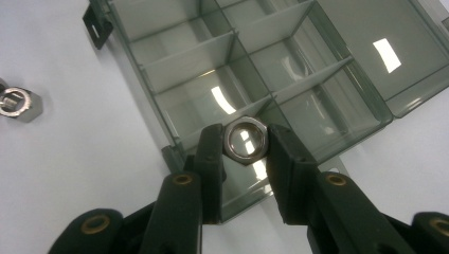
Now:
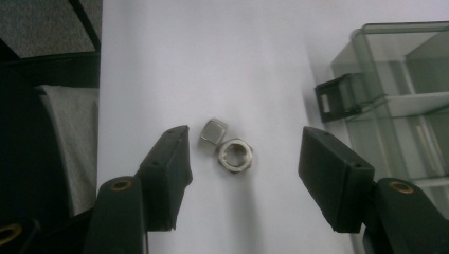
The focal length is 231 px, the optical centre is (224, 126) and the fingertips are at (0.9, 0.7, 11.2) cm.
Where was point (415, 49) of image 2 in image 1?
out of view
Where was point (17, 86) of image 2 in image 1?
out of view
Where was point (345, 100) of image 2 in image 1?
[98, 17]
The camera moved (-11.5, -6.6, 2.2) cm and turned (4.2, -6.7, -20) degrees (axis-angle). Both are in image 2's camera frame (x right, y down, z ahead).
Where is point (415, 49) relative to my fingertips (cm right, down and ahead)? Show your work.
In image 1: out of view, so can't triangulate
Depth by eye ≈ 17.1 cm
Right of the camera ≈ 14.3 cm
Down from the camera ≈ -5.8 cm
Offset = (right, down, depth) − fingertips = (14.3, -5.8, 17.1) − (0.9, 0.7, 11.2) = (13.4, -6.5, 5.9) cm
Is that point where the fingertips would close? no
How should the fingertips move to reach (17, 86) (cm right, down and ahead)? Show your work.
In image 1: out of view, so can't triangulate
Depth by eye ≈ 20.7 cm
Right of the camera ≈ -18.7 cm
Down from the camera ≈ -3.7 cm
Offset = (right, down, depth) − fingertips = (-18.7, -3.7, 20.7) − (0.9, 0.7, 11.2) = (-19.6, -4.4, 9.5) cm
Is that point where the fingertips would close? no
